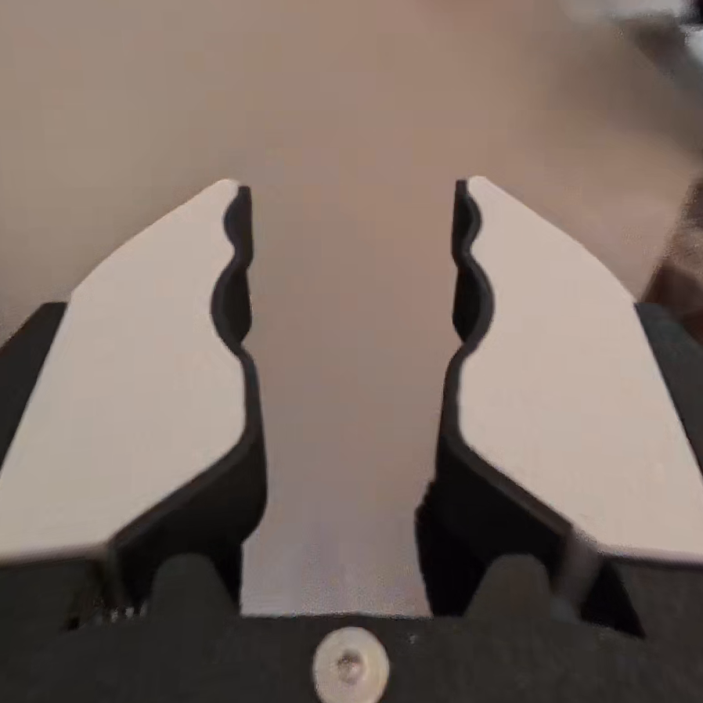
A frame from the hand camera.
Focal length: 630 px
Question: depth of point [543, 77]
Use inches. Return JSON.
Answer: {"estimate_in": 14.7}

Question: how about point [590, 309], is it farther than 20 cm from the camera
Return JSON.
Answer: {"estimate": false}

